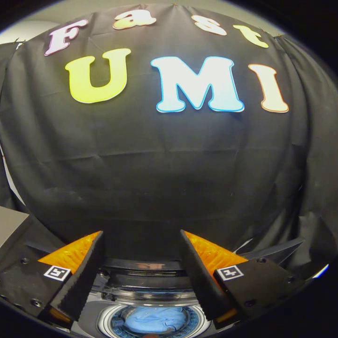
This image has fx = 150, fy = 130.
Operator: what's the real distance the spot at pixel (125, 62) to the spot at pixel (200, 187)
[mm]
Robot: The distance is about 711 millimetres.
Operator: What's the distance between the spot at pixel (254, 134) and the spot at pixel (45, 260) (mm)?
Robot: About 732 millimetres, straight-line.
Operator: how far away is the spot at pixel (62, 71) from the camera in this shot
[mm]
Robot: Close to 446 millimetres.
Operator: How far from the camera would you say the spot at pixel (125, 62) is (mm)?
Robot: Estimated at 481 millimetres.
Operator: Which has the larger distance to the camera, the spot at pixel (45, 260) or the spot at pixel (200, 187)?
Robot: The spot at pixel (200, 187).
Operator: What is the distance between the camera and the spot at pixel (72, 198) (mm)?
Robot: Somewhere near 659 millimetres.
